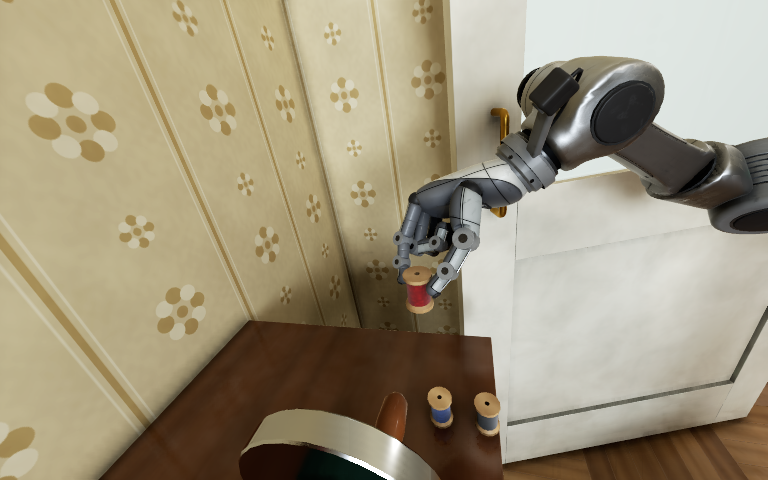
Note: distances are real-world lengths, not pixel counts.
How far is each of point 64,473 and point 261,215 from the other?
1.700 ft

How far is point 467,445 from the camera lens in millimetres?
369

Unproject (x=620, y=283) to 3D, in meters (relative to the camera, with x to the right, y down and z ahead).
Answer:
(0.575, 0.106, 0.707)

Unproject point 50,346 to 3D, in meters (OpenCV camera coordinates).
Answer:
(-0.416, 0.133, 0.362)

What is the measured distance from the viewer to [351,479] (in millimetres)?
141

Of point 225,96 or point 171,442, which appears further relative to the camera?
point 225,96

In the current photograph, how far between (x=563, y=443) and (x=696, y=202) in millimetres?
930

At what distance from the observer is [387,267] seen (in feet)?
3.797

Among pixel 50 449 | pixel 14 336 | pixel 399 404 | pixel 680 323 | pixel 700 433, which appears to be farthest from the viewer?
pixel 700 433

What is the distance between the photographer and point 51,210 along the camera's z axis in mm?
366

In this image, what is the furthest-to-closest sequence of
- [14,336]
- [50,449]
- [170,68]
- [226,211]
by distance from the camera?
[226,211] > [170,68] > [50,449] > [14,336]

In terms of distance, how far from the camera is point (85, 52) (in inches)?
15.83

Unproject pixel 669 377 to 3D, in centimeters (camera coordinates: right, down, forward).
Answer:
(86.3, 41.6, 87.9)

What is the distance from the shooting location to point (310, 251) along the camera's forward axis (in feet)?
3.105

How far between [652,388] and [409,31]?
4.184 feet

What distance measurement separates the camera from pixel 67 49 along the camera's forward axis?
15.12 inches

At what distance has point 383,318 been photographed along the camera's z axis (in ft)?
4.224

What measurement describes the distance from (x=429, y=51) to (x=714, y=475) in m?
1.504

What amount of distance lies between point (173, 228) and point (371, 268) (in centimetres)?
75.1

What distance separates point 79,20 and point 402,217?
834 millimetres

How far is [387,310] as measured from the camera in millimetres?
1260

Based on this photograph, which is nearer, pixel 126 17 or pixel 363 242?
pixel 126 17
